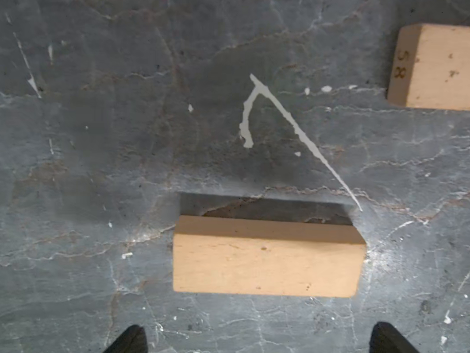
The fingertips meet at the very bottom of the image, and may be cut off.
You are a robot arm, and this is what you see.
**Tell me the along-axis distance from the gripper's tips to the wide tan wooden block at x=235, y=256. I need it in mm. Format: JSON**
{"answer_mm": 27}

